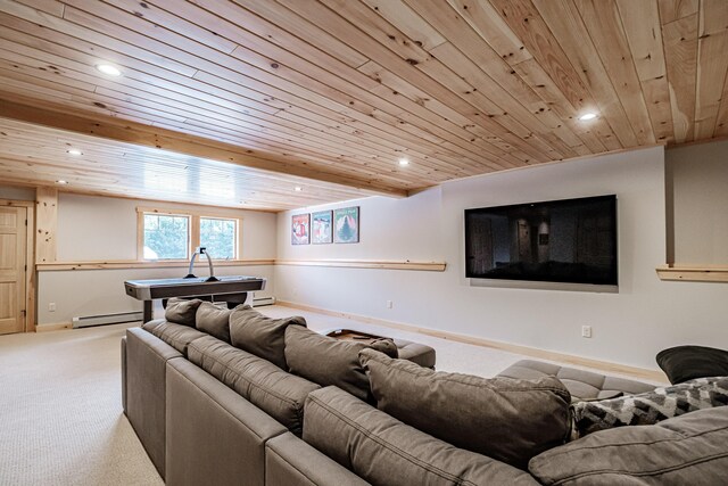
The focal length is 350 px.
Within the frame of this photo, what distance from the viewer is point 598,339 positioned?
354 centimetres

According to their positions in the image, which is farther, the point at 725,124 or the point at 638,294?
the point at 638,294

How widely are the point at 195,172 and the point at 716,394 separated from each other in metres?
4.38

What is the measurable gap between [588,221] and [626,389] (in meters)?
2.11

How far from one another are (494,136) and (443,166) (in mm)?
1049

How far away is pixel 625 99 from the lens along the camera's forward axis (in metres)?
2.29

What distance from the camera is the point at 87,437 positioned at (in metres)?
2.27

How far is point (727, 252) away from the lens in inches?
120

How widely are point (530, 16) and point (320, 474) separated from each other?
1.87 meters

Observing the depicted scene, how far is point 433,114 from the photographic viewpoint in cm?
249

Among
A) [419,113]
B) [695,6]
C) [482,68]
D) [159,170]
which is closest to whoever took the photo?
[695,6]

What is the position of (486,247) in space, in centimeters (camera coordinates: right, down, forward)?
(153, 6, 435)

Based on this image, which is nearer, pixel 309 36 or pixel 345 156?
pixel 309 36

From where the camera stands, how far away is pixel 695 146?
127 inches

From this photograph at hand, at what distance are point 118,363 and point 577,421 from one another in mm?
4339

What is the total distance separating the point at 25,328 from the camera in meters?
5.05

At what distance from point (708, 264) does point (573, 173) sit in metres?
1.40

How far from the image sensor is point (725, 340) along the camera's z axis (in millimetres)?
2934

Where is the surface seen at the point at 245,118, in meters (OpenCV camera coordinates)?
(-0.89, -0.93, 2.60)

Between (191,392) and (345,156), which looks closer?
(191,392)

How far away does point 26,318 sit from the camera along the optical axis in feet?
16.5

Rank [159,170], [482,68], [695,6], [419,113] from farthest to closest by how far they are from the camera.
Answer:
[159,170]
[419,113]
[482,68]
[695,6]

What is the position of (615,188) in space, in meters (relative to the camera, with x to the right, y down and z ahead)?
(2.52, -0.55, 3.47)
